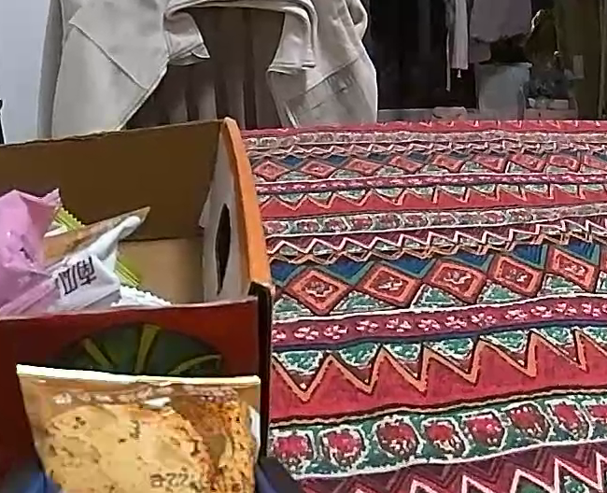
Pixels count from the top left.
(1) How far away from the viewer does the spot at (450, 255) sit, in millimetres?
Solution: about 386 millimetres
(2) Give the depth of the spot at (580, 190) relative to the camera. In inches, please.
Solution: about 19.6 inches
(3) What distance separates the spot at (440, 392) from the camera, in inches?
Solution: about 10.4 inches
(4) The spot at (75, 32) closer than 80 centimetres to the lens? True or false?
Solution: false
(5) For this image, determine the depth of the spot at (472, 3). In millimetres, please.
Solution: about 3089 millimetres
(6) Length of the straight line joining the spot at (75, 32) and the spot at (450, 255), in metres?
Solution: about 0.900 metres
